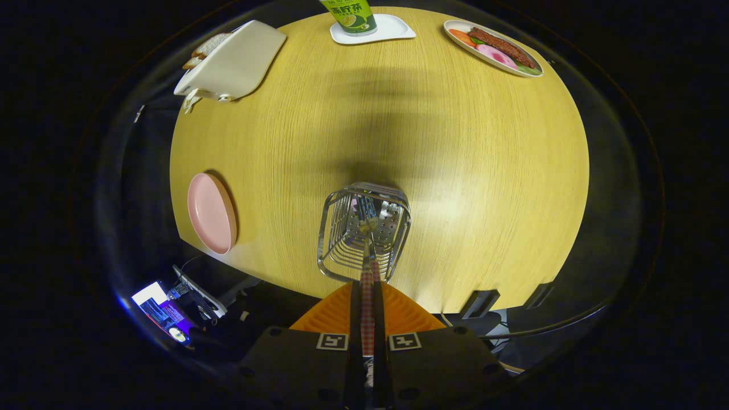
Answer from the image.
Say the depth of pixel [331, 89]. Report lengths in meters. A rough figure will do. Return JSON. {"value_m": 0.21}
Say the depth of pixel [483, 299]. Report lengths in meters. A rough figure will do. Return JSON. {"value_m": 0.25}
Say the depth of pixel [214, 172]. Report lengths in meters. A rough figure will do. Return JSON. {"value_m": 0.31}
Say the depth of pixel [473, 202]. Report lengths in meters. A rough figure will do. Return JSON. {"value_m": 0.22}
